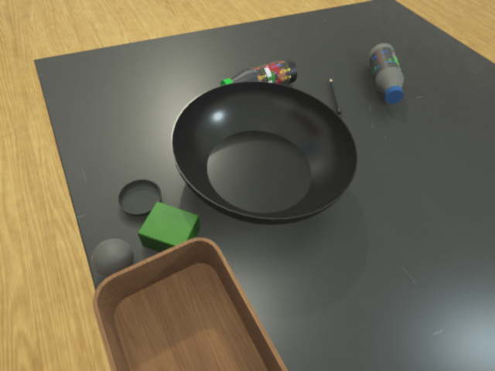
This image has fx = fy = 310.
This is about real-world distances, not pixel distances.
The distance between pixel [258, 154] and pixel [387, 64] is 32.7 centimeters.
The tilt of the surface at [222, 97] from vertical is 20°.
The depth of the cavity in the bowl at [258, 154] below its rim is 6.1 centimeters.
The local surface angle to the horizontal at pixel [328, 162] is 45°.
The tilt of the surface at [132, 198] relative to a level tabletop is 0°.
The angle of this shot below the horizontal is 54°.
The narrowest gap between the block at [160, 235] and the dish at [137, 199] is 0.8 centimeters.
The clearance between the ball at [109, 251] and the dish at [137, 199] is 4.2 centimeters.
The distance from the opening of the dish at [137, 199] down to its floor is 1.0 centimeters.
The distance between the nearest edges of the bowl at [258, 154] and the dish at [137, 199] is 4.2 centimeters.
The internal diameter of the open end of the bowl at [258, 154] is 23.9 centimeters.
